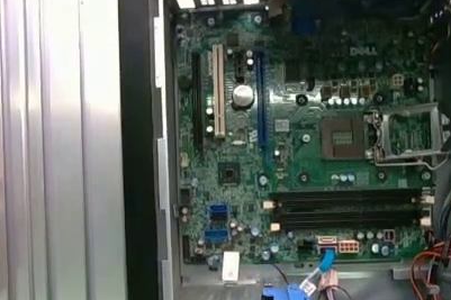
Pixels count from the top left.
Should a person facing the camera turn right to look at the motherboard @ (312, 133)?

No.

If arms enter from the left and right edges of the photo and the nearer arm always does the grasp, should the left arm take the motherboard @ (312, 133)?

No.

